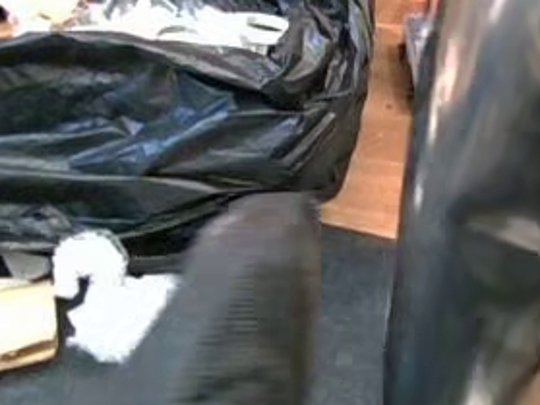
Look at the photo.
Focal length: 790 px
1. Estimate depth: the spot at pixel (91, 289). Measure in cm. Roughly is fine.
60 centimeters
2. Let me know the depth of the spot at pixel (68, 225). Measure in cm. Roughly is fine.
63 centimeters
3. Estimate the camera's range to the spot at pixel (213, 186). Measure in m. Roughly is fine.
0.60 meters
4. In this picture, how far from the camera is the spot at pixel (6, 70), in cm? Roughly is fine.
61 centimeters
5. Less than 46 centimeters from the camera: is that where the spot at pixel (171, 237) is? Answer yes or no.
no
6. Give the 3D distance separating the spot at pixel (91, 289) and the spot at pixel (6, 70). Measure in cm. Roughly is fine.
17 centimeters
